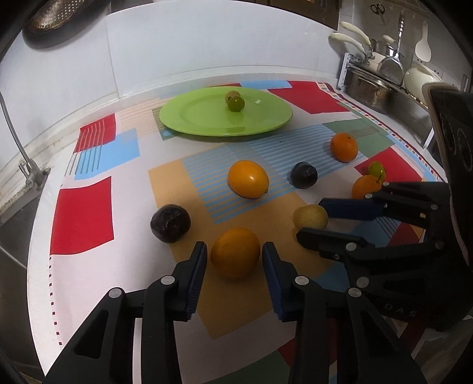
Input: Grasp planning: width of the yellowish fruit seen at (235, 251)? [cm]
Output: 3.1 centimeters
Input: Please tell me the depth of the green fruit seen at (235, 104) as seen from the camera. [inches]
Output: 10.8 inches
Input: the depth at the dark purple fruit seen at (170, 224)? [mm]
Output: 125 millimeters
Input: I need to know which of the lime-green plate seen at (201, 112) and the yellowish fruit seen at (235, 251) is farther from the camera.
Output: The lime-green plate
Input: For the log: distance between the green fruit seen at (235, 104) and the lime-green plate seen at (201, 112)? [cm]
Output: 6.0 centimeters
